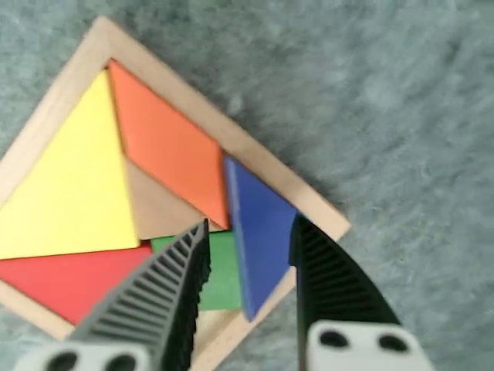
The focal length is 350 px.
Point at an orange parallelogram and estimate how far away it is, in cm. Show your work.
Position in the image: (166, 142)
Edge pixels: (148, 172), (188, 120)
Size in pixels = √((188 − 148)² + (172 − 120)²) = 66 px
Physical size ≈ 2.6 cm
Distance = focal length × physical size / size in pixels = 350 × 2.6 / 66 = 13.8 cm
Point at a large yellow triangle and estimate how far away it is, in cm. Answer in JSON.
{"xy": [78, 186], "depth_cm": 14.1}
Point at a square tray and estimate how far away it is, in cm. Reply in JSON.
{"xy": [58, 104], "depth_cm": 13.2}
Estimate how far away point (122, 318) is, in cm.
8.3
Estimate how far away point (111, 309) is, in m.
0.09
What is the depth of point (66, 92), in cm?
13.1
